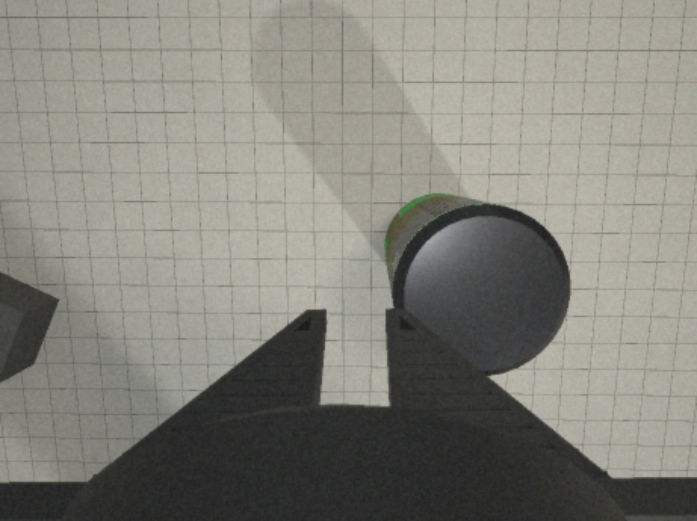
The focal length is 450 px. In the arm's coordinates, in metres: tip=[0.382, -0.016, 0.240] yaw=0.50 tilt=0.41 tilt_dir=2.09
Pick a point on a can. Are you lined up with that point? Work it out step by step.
Can: pixel (478, 278)
Spot straight below the gripper: (365, 232)
Offset right in the image ~ 0.043 m
Offset up in the image ~ -0.003 m
Image right, in the arm's axes = (cos(yaw), sin(yaw)) = (cos(0.50), sin(0.50)) = (0.878, 0.479)
Image up, in the arm's axes = (-sin(yaw), cos(yaw)) = (-0.479, 0.878)
Move = offset right * image right + offset up * image up = 0.043 * (0.878, 0.479) + (-0.003) * (-0.479, 0.878) = (0.039, 0.018) m
Target = tip + move = (0.382, -0.016) + (0.039, 0.018) = (0.421, 0.002) m
Distance to move = sqrt(0.039**2 + 0.018**2) = 0.043 m
Lined up (within 0.02 m)? 0.043 >= 0.02, so no
